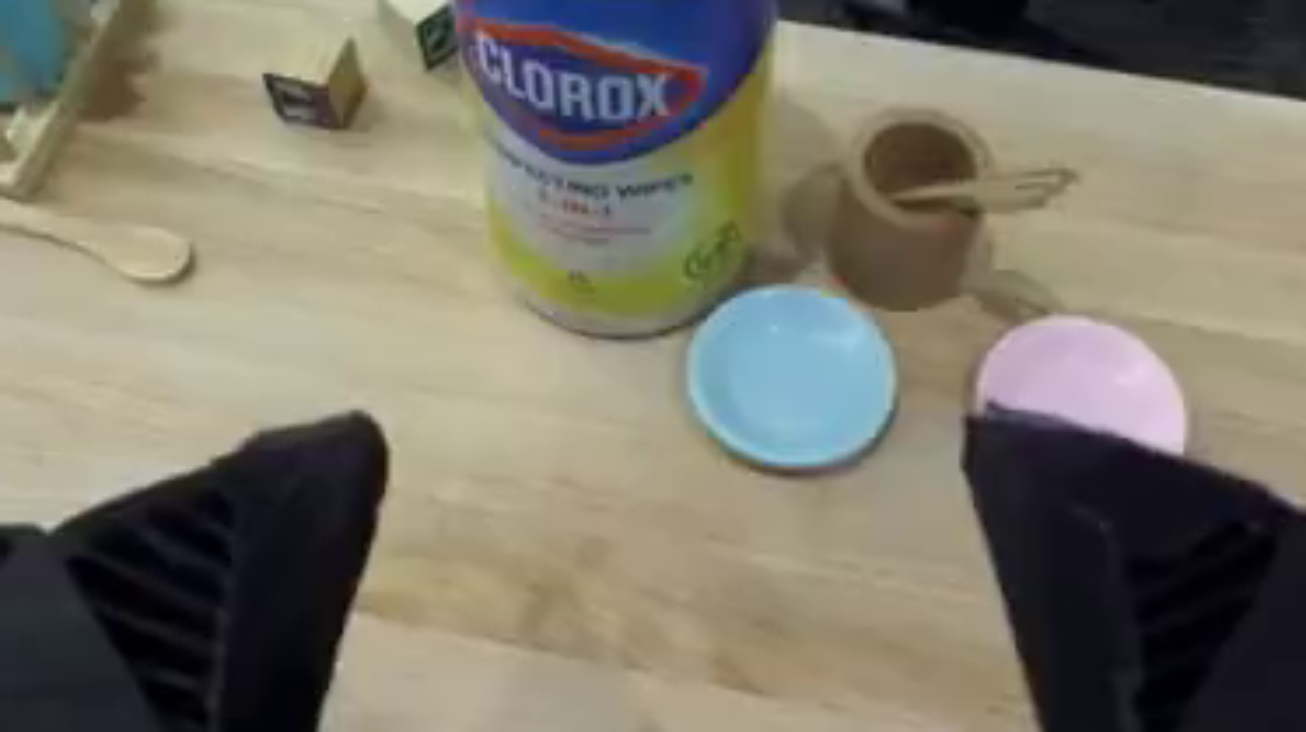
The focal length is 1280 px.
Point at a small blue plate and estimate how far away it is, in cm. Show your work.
Location: (796, 380)
Endpoints: (688, 380), (894, 380)
Span in pixels = 894 − 688 = 206 px
True span ≈ 7.8 cm
Depth = focal length × true span / span in pixels = 1280 × 7.8 / 206 = 48.5 cm
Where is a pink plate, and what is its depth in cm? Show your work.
Location: (1066, 369)
Endpoints: (987, 353), (1182, 398)
Span in pixels = √((1182 − 987)² + (398 − 353)²) = 200 px
True span ≈ 7.5 cm
Depth = focal length × true span / span in pixels = 1280 × 7.5 / 200 = 48.0 cm
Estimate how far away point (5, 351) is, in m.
0.504
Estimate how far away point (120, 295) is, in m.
0.518
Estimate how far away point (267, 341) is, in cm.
50.8
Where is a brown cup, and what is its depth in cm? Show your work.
Location: (905, 246)
Endpoints: (889, 305), (932, 114)
Span in pixels = √((932 − 889)² + (305 − 114)²) = 196 px
True span ≈ 7.7 cm
Depth = focal length × true span / span in pixels = 1280 × 7.7 / 196 = 50.3 cm
